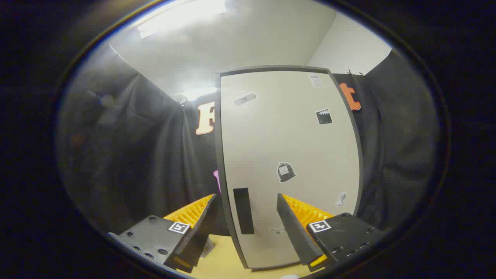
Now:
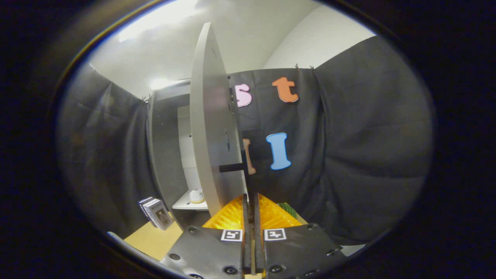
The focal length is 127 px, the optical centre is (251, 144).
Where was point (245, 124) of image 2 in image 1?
hidden
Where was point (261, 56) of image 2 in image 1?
[301, 62]
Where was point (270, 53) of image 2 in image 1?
[309, 59]
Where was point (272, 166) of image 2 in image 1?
hidden
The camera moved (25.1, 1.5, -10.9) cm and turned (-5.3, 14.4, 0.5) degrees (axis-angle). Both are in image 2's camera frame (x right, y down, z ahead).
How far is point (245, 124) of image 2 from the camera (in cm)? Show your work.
Same point in image 1: hidden, so can't triangulate
Depth by eye ~ 91.5 cm
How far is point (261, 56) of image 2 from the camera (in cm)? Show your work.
Same point in image 1: (301, 62)
Lens distortion: too large to triangulate
Depth by eye ~ 165.3 cm
